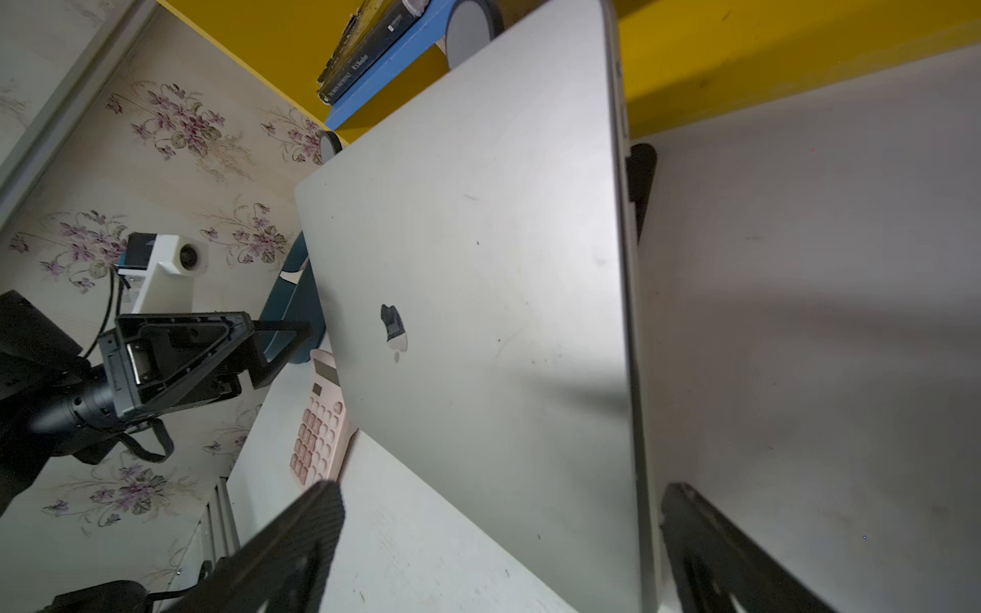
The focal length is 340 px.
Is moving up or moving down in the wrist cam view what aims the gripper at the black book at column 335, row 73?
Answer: up
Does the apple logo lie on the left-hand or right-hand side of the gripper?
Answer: left
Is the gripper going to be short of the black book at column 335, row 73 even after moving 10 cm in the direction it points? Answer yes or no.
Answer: yes
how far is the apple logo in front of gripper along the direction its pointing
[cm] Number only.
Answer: 12.2
